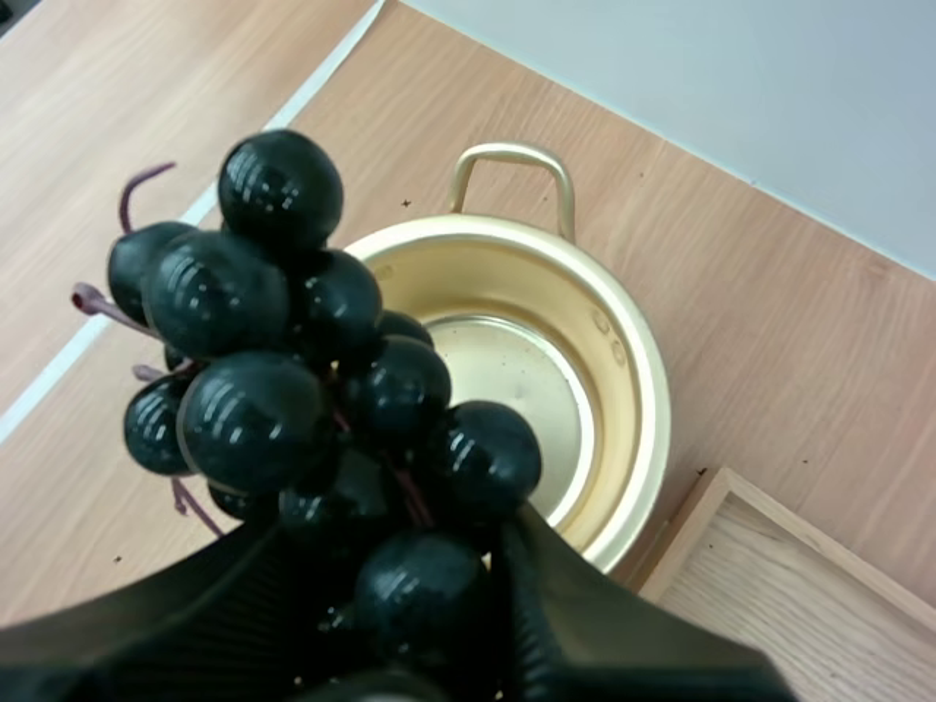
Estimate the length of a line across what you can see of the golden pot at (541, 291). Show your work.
Real size ≈ 14.4 cm
Edges: (450, 201), (656, 495)
Apparent size = √((656 − 450)² + (495 − 201)²) = 359 px
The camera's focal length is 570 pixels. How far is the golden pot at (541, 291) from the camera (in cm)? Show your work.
Distance from the camera = focal length × real size / apparent size = 570 × 14.4 / 359 = 22.9 cm
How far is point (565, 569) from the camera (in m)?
0.081
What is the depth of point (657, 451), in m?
0.204
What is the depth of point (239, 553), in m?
0.086
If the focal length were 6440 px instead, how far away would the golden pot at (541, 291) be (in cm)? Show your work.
Distance from the camera = focal length × real size / apparent size = 6440 × 14.4 / 359 = 258.3 cm
